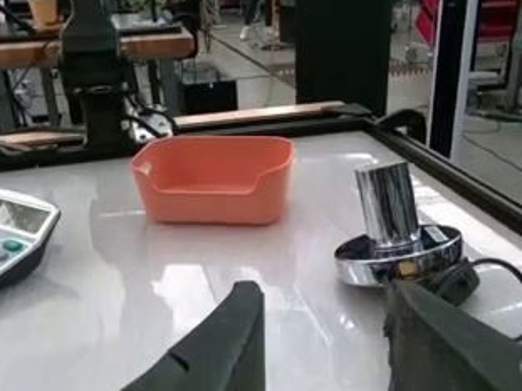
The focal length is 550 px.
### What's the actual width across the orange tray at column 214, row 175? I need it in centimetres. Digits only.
14.7

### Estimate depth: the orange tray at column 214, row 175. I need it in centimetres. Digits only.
60.2

